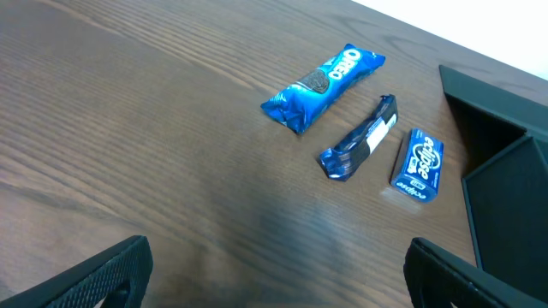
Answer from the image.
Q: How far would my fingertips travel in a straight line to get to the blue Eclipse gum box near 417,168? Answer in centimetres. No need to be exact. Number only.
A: 22
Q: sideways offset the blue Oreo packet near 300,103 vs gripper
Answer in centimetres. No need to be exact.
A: right: 2
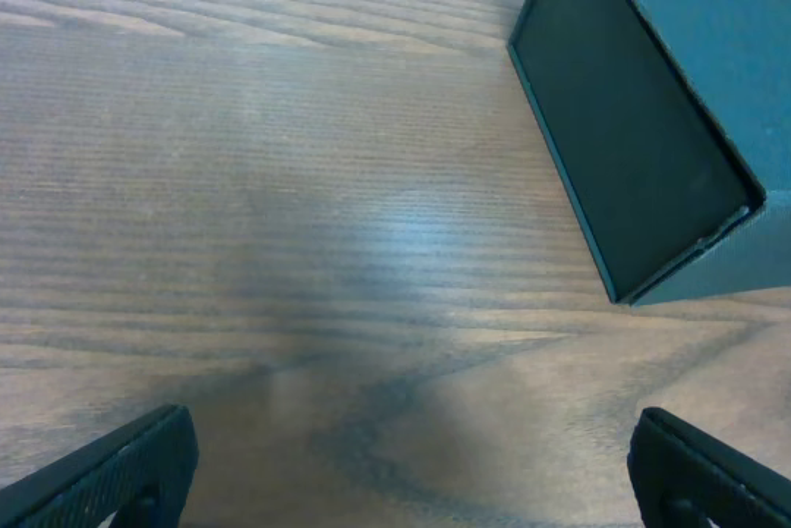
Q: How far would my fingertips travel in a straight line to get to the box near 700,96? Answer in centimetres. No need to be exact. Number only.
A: 16
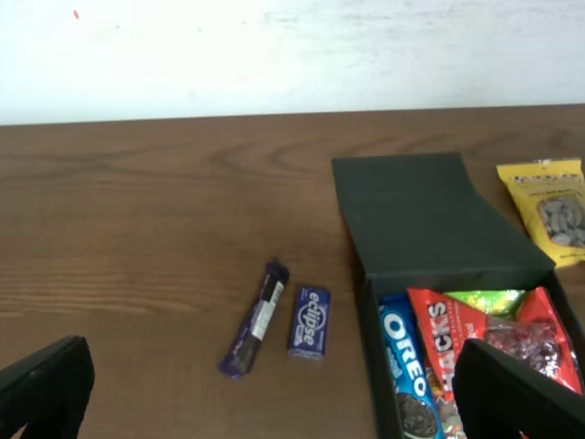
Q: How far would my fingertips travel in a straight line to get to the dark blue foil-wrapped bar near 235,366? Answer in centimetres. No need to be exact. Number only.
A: 35
